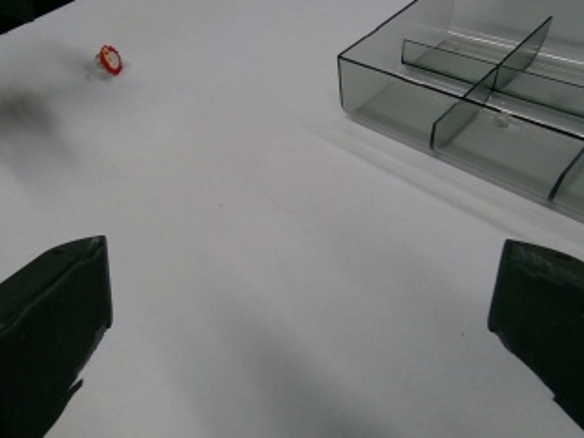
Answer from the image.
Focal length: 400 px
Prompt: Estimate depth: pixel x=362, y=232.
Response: Roughly 19.9 cm.

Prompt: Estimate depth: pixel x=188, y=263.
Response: Roughly 20.4 cm.

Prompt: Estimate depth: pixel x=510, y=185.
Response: Roughly 20.3 cm.

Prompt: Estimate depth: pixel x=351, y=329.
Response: Roughly 17.1 cm.

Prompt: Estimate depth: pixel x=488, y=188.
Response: Roughly 20.3 cm.

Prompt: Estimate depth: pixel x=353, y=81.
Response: Roughly 22.3 cm.

